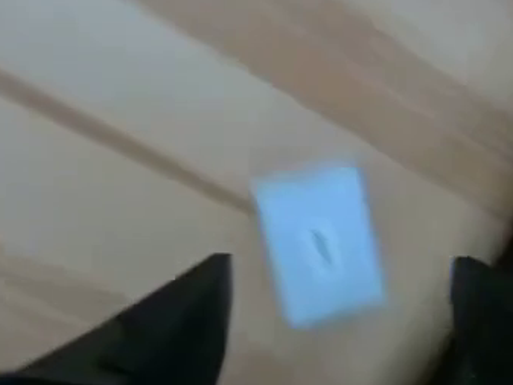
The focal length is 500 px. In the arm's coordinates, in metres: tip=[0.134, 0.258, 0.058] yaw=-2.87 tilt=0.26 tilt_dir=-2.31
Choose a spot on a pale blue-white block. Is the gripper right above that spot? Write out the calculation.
Pale blue-white block: pixel (320, 245)
Spot straight below the gripper: (284, 200)
Offset right in the image ≈ 0.015 m
Offset up in the image ≈ -0.019 m
Image right, in the arm's axes = (cos(yaw), sin(yaw)) = (cos(-2.87), sin(-2.87)) = (-0.963, -0.268)
Image up, in the arm's axes = (-sin(yaw), cos(yaw)) = (0.268, -0.963)
Move = offset right × image right + offset up × image up = 0.015 × (-0.963, -0.268) + (-0.019) × (0.268, -0.963) = (-0.020, 0.014) m
Goal = tip + move = (0.134, 0.258) + (-0.020, 0.014) = (0.114, 0.272) m
Length of the move = √((-0.020)² + 0.014²) = 0.024 m
Lined up (within 0.02 m)? 0.024 ≥ 0.02, so no
